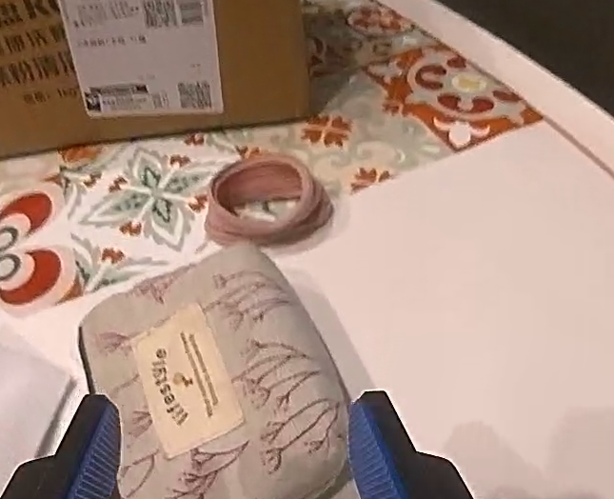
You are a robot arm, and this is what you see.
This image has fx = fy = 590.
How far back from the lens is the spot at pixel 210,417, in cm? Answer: 16.9 cm
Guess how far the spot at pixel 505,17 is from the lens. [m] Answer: 0.415 m
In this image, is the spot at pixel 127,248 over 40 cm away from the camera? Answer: No
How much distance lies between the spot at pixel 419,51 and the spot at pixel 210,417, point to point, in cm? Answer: 26.6 cm
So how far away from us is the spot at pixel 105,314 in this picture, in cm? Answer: 20.5 cm
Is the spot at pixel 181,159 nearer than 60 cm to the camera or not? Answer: Yes
